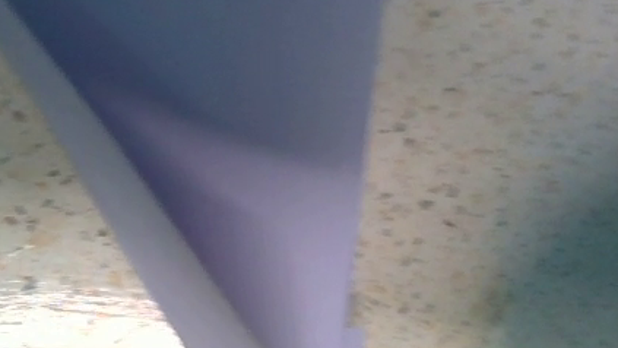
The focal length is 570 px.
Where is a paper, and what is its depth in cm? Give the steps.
Position in the image: (199, 78)
Edges: (117, 238), (372, 82)
Span in pixels = √((372 − 117)² + (238 − 82)²) = 299 px
True span ≈ 7.7 cm
Distance from the camera = focal length × true span / span in pixels = 570 × 7.7 / 299 = 14.7 cm
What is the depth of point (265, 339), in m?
0.161
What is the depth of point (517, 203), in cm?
18.6
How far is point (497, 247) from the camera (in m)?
0.188
